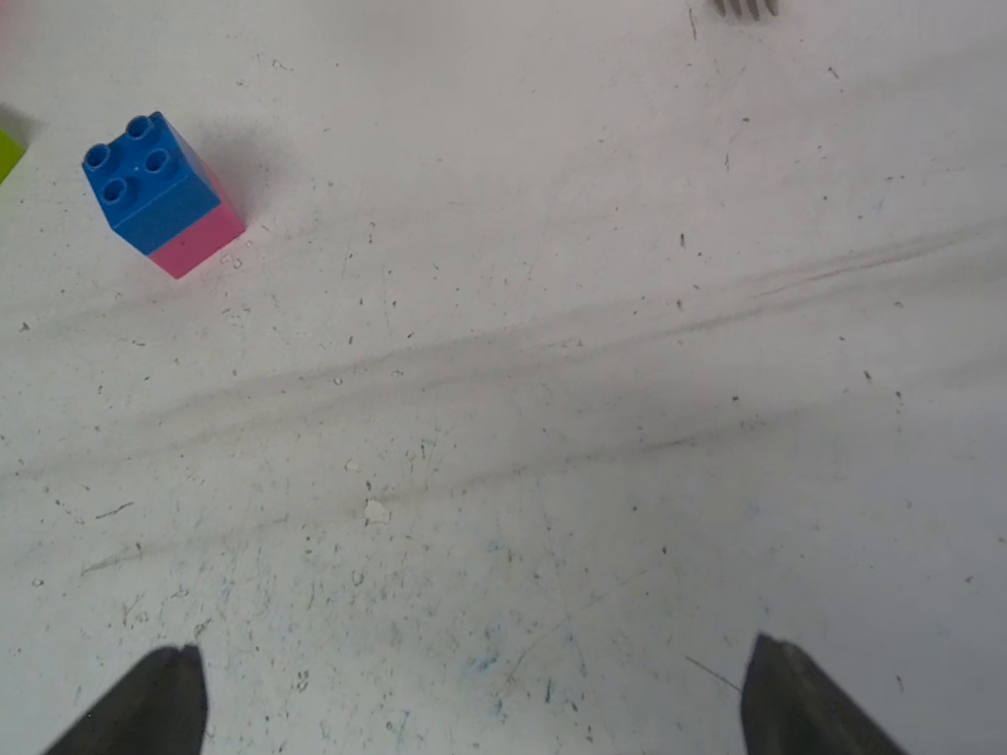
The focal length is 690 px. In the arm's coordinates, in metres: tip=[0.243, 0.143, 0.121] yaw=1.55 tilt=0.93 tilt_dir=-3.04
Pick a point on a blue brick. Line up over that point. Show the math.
Blue brick: at (145, 173)
Where the gripper would land: (534, 670)
Offset right in the image ≈ -0.123 m
Offset up in the image ≈ 0.138 m
Image right, in the arm's axes = (cos(yaw), sin(yaw)) = (cos(1.55), sin(1.55)) = (0.021, 1.000)
Image up, in the arm's axes = (-sin(yaw), cos(yaw)) = (-1.000, 0.021)
Move = offset right × image right + offset up × image up = -0.123 × (0.021, 1.000) + 0.138 × (-1.000, 0.021) = (-0.141, -0.120) m
New position = tip + move = (0.243, 0.143) + (-0.141, -0.120) = (0.102, 0.023) m
Distance to move = √((-0.141)² + (-0.120)²) = 0.185 m
Lined up before the move (within 0.02 m)? 0.185 ≥ 0.02, so no
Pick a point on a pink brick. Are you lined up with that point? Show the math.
Pink brick: at (220, 224)
Where the gripper would land: (534, 670)
Offset right in the image ≈ -0.109 m
Offset up in the image ≈ 0.135 m
Image right, in the arm's axes = (cos(yaw), sin(yaw)) = (cos(1.55), sin(1.55)) = (0.021, 1.000)
Image up, in the arm's axes = (-sin(yaw), cos(yaw)) = (-1.000, 0.021)
Move = offset right × image right + offset up × image up = -0.109 × (0.021, 1.000) + 0.135 × (-1.000, 0.021) = (-0.137, -0.106) m
New position = tip + move = (0.243, 0.143) + (-0.137, -0.106) = (0.106, 0.037) m
Distance to move = √((-0.137)² + (-0.106)²) = 0.173 m
Lined up (within 0.02 m)? 0.173 ≥ 0.02, so no
